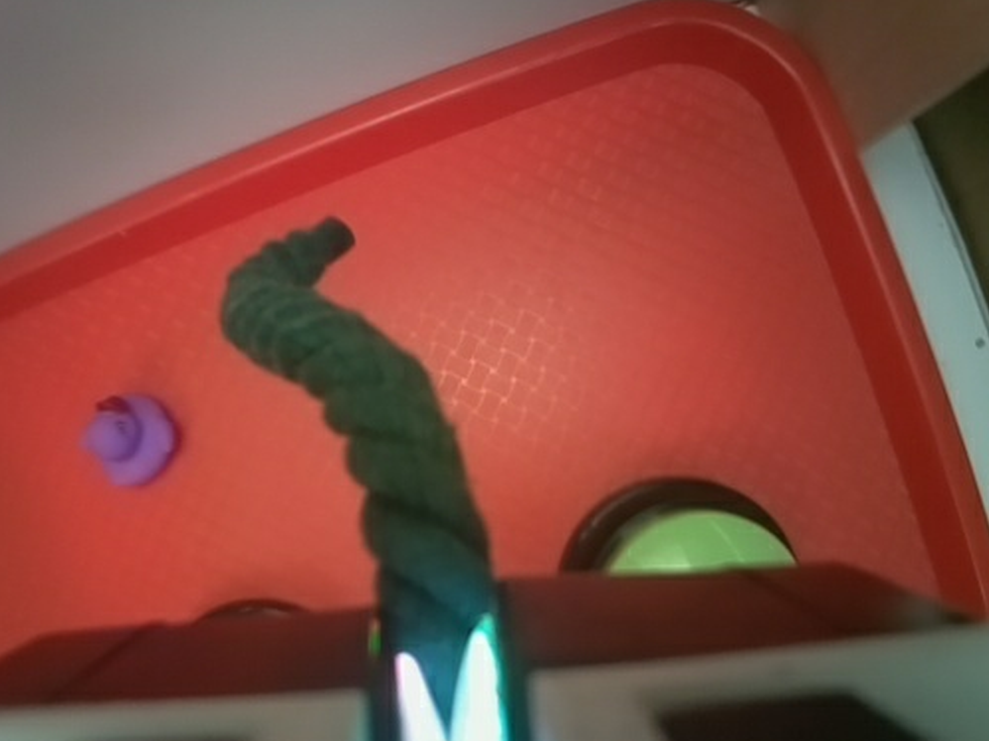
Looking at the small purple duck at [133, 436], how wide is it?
2.8 centimeters.
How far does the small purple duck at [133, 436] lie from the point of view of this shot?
23.0 centimeters.
